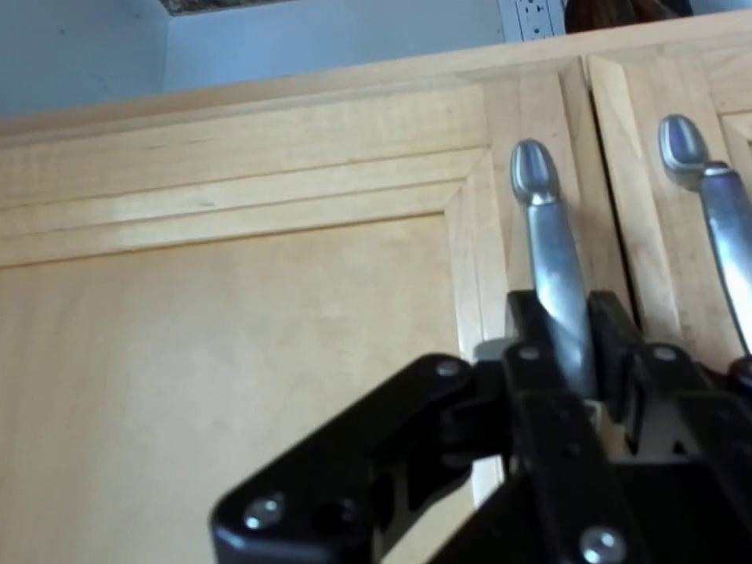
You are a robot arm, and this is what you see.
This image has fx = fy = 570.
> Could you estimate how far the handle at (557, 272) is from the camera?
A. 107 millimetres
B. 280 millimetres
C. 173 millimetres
C
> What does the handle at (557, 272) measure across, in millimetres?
14 millimetres
